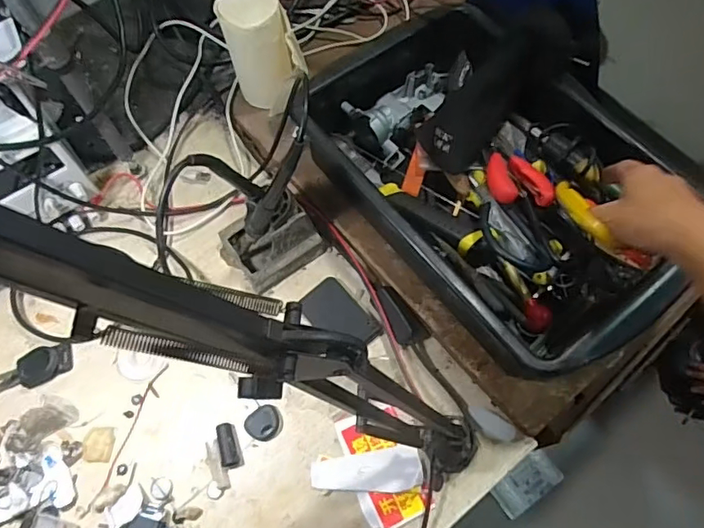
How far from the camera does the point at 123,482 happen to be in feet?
1.589

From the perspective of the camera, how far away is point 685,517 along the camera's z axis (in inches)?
42.53

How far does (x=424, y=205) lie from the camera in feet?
1.803

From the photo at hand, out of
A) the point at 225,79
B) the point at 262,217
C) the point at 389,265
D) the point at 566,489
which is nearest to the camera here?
the point at 262,217

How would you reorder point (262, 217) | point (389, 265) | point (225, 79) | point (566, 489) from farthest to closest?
1. point (566, 489)
2. point (225, 79)
3. point (389, 265)
4. point (262, 217)

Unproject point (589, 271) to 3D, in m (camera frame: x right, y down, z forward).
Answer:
(0.218, 0.007, 0.478)

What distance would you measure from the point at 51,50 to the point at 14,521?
41.7 centimetres

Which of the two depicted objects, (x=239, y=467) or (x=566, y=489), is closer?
(x=239, y=467)

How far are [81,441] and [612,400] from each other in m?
1.076

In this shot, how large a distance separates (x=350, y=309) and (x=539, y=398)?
202mm

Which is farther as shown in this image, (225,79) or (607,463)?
(607,463)

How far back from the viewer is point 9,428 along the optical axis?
50.6cm

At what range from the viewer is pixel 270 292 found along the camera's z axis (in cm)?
55.8

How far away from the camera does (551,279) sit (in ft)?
1.640

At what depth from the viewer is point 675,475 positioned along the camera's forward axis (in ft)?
3.622

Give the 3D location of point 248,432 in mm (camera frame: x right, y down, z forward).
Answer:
(-98, 161, 500)

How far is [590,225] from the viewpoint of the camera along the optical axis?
1.319 ft

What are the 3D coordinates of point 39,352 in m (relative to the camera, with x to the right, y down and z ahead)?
(-0.311, 0.088, 0.526)

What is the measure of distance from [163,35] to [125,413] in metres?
0.425

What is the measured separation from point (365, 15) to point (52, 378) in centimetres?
57.0

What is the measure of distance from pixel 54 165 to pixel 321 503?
40.8 cm

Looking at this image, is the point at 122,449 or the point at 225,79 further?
the point at 225,79

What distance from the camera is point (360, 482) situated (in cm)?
47.9
